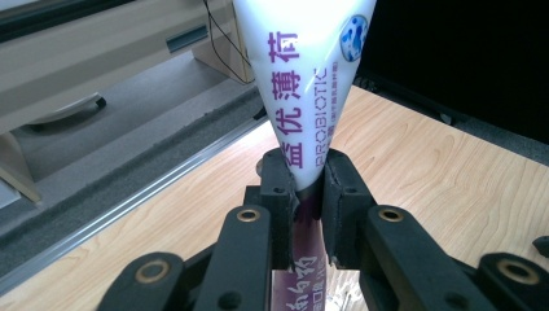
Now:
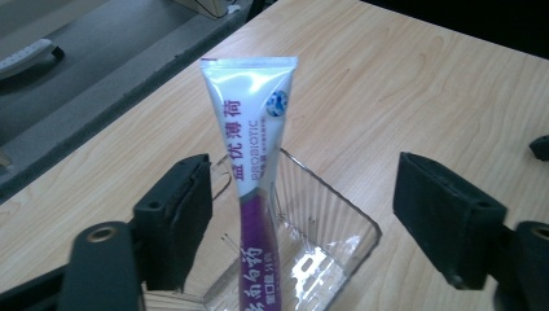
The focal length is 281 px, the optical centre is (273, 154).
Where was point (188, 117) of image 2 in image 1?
[235, 187]
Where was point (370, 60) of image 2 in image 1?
[392, 151]
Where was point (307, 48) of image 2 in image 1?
[338, 135]
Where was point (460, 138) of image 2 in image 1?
[471, 228]
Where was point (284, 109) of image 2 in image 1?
moved
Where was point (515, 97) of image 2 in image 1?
[519, 196]
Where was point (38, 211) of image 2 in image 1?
[103, 259]
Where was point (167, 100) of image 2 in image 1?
[218, 170]
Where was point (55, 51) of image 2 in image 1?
[99, 100]
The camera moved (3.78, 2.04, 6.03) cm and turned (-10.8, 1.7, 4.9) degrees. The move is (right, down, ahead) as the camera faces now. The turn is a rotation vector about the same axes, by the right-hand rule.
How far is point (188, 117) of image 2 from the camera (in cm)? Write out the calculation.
Match in image 1: (235, 187)
Lens distortion: small
Without the rotation = (235, 187) rotated by (10.8, -1.7, -4.9) degrees = (227, 137)
Disparity in x = 227 - 188 = 39 px
Pixels from centre = 227 - 273 = -46 px
Depth = (focal length × move right - pixels from centre × move ahead) / disparity = (281 × 3.78 - (-46) × 6.03) / 39 = (1062.18 - (-277.38)) / 39 = 1339.56 / 39 = 34.3 cm
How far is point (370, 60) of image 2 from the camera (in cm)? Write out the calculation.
Match in image 1: (392, 151)
Lens distortion: small
Without the rotation = (392, 151) rotated by (10.8, -1.7, -4.9) degrees = (382, 88)
Disparity in y = 88 - 60 = 28 px
Pixels from centre = 88 - 154 = -66 px
Depth = (focal length × move down - pixels from centre × move ahead) / disparity = (281 × 2.04 - (-66) × 6.03) / 28 = (573.24 - (-397.98)) / 28 = 971.22 / 28 = 34.7 cm
